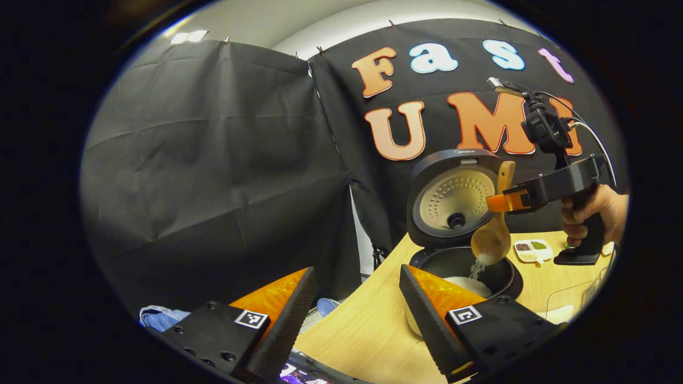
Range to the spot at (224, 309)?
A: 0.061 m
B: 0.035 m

A

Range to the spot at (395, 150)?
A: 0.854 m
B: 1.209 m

A

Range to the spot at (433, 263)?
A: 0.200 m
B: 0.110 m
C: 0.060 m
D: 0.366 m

D

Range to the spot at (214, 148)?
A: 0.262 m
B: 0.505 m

B

